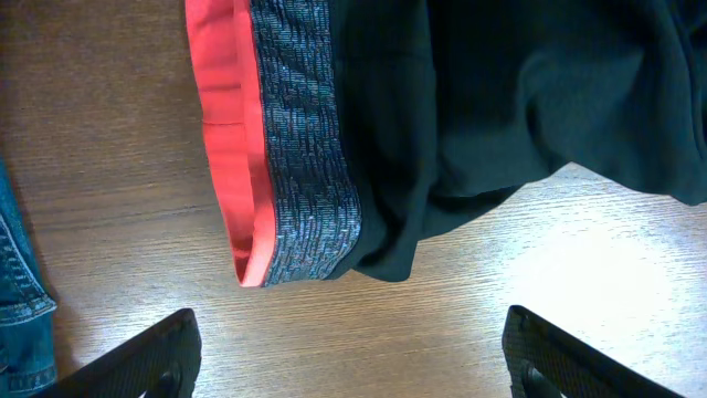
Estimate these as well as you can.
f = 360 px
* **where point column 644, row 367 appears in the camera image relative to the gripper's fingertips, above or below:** Below
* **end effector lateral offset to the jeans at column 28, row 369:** Left by 8.0 inches
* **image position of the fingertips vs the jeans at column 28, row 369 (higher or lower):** Higher
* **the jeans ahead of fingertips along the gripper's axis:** 3.2 inches
